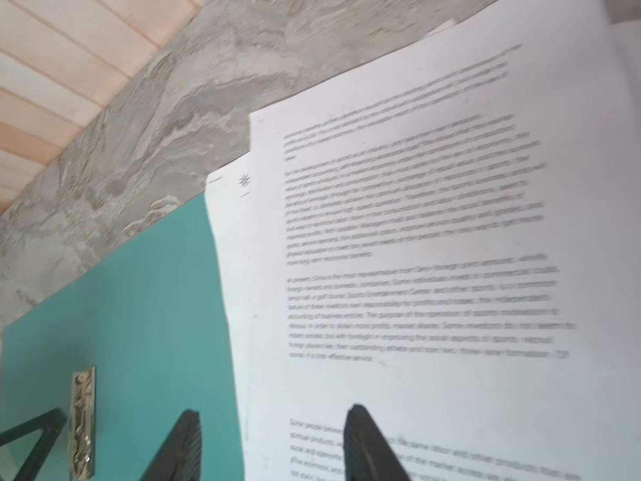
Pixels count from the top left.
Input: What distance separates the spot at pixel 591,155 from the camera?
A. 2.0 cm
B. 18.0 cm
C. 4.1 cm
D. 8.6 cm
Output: B
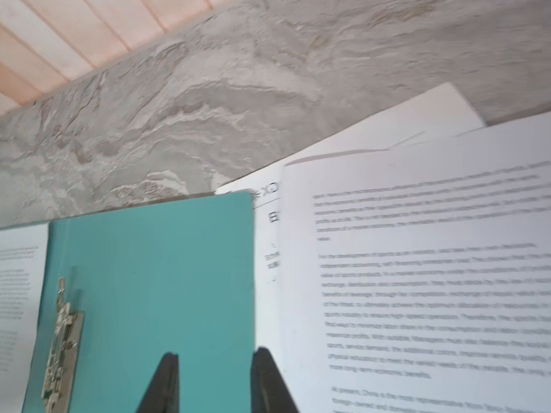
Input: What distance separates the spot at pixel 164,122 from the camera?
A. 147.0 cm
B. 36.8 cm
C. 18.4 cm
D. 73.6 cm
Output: B
